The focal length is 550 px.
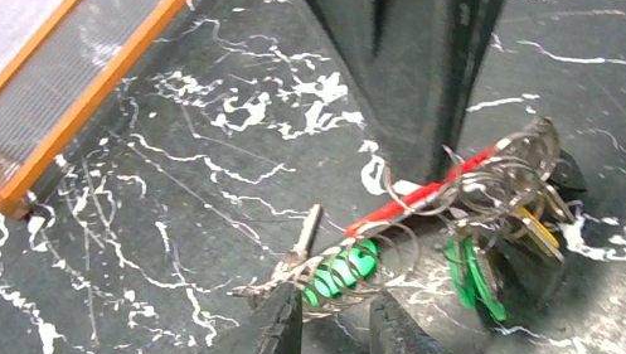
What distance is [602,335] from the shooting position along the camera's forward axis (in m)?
0.182

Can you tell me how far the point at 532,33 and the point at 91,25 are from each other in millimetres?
394

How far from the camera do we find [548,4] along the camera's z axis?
0.276 metres

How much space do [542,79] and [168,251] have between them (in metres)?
0.224

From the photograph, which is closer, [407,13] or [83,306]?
[407,13]

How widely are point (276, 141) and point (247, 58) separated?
3.51 inches

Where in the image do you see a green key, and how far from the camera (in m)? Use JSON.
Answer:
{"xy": [341, 271], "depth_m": 0.246}

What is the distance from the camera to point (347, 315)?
0.239 metres

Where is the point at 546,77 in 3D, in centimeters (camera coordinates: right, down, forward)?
(10.9, -4.6, 25.3)

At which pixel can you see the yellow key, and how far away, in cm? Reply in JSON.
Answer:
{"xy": [537, 233], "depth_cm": 20.0}

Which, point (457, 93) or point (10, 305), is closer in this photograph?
point (457, 93)

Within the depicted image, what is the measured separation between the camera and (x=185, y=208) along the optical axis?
1.101 ft

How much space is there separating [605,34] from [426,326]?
15.8 centimetres

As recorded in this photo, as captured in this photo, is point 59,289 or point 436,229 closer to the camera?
point 436,229

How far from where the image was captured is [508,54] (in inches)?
10.70

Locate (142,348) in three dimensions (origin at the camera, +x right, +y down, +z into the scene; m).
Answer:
(-0.092, 0.093, 0.293)

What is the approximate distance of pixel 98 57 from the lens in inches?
18.57

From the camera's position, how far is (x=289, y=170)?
0.308 m

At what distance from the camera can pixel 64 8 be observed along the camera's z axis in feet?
1.795
